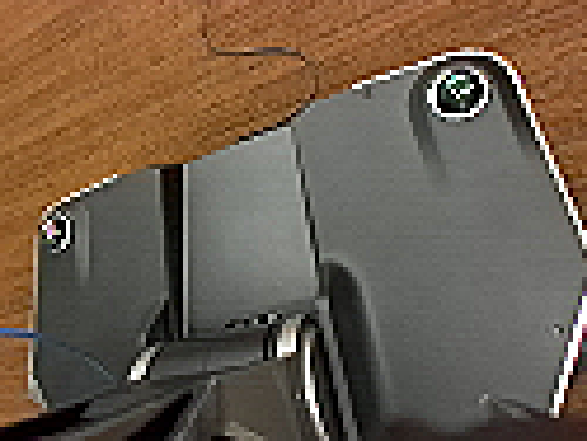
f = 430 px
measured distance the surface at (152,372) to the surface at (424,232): 28 centimeters
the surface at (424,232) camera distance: 41 centimeters
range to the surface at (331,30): 76 centimeters
